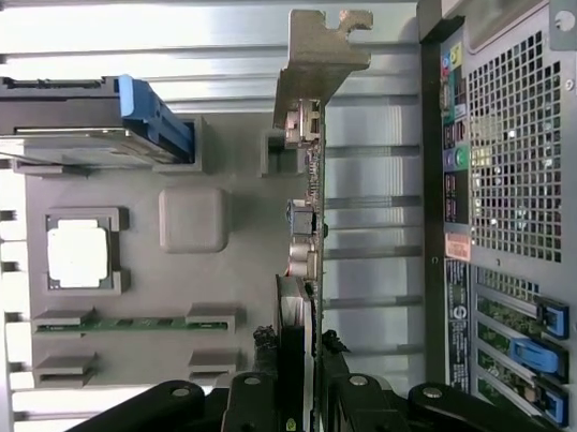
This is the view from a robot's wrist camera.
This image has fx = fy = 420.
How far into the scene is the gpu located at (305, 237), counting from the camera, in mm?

about 152 millimeters

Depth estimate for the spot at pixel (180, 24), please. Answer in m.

about 0.323 meters

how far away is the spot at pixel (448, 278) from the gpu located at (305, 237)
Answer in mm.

about 209 millimeters

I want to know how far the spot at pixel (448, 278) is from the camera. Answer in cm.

about 32.2 centimeters

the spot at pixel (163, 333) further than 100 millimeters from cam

yes

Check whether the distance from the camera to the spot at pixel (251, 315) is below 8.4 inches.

no

